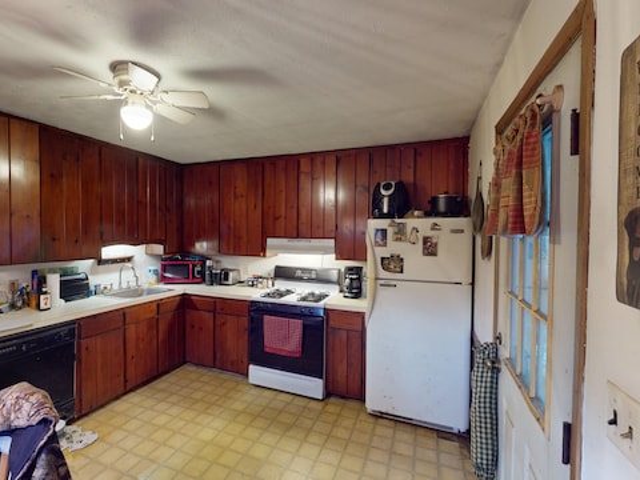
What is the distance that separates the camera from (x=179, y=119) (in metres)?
1.96

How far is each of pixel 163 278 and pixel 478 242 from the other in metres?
3.26

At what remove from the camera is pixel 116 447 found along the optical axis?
225cm

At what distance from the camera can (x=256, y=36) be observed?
143cm

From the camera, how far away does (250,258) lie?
4025 millimetres

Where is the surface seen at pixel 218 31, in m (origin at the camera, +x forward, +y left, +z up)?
(1.37, 0.43, 0.86)

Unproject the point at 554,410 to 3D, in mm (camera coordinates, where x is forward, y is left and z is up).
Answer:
(1078, -680, -501)

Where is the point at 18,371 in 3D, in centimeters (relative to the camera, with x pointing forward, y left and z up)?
(210, 203, -88)

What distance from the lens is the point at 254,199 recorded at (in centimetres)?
374

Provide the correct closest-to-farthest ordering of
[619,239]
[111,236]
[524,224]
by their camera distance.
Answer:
[619,239] → [524,224] → [111,236]

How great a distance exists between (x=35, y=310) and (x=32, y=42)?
82.3 inches

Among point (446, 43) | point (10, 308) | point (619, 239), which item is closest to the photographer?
point (619, 239)

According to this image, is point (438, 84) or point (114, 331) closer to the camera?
point (438, 84)

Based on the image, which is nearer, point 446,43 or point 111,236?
point 446,43

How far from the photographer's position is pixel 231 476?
208 centimetres

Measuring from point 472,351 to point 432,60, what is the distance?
198 centimetres

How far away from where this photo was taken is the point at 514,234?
1.23 m

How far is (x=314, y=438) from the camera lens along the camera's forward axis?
2532 mm

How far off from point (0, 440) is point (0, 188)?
204 cm

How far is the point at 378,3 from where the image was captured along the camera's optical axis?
1260 mm

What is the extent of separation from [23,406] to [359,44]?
6.07ft

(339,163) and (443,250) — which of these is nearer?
(443,250)

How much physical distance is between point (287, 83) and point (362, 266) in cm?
207
